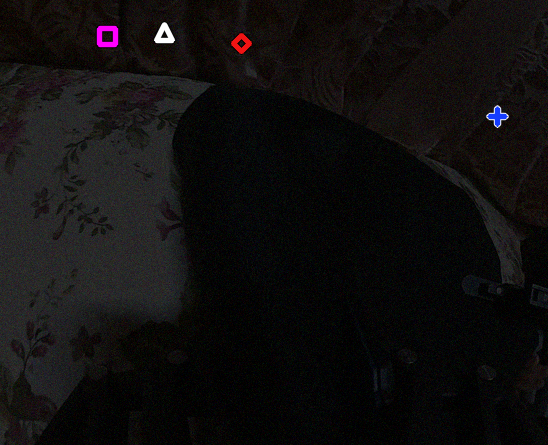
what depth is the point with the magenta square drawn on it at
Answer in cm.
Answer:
18.7
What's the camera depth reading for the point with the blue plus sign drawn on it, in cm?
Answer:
37.5
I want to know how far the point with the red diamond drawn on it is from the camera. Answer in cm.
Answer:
24.7
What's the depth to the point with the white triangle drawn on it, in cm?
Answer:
20.7
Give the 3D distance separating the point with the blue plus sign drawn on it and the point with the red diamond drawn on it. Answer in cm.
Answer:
48.7
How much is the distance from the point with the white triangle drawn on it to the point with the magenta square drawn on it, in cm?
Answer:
5.9
